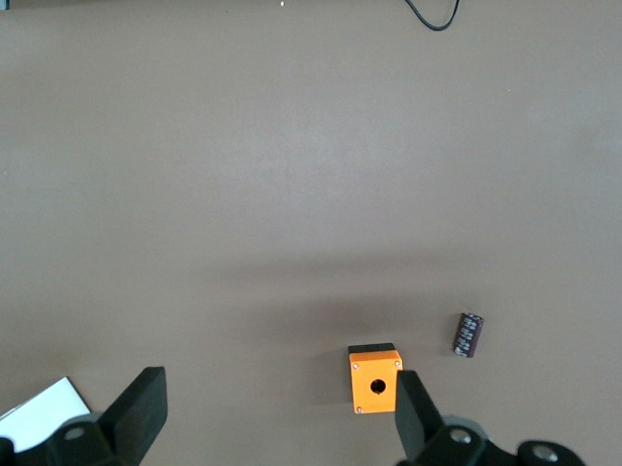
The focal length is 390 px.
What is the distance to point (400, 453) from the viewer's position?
62.4 cm

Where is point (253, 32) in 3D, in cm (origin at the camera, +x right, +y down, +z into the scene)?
(-8.3, -29.2, 56.8)

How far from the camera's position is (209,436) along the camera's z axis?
62.8cm

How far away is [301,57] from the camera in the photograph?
0.570 meters

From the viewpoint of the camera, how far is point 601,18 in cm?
55.7

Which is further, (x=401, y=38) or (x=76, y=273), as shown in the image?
(x=76, y=273)

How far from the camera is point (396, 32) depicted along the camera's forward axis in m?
0.564

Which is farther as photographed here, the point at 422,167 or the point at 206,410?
the point at 206,410

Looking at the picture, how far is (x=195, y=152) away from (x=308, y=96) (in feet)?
0.617

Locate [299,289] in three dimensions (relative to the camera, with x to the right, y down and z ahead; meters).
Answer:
(-0.018, 0.088, 0.602)

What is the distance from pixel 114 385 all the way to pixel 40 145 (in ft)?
1.291

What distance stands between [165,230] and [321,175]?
0.833ft

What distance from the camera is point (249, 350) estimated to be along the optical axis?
61.3 cm

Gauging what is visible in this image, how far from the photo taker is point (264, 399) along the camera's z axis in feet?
2.034

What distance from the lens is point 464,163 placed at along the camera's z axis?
1.901 feet

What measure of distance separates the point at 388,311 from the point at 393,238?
0.113 meters

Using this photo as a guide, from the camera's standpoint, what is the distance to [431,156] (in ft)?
1.902

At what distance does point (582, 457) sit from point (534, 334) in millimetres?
222

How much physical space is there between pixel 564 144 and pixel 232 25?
0.518 m

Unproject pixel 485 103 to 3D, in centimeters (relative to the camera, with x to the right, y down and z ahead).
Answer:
(25.5, -19.0, 57.1)
